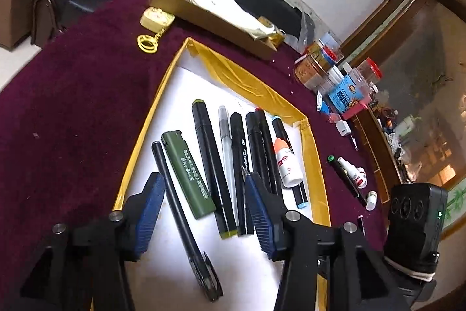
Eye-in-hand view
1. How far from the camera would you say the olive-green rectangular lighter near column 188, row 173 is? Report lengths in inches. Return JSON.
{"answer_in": 6.4}
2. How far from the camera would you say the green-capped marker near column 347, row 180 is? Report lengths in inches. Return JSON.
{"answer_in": 14.1}
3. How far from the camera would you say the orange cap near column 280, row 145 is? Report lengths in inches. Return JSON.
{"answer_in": 10.1}
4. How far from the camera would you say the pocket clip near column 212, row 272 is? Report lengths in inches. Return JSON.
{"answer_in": 5.1}
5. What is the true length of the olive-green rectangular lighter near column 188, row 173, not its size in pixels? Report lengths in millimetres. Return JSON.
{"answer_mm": 78}
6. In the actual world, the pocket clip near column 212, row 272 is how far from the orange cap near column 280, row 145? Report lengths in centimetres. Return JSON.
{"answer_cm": 18.1}
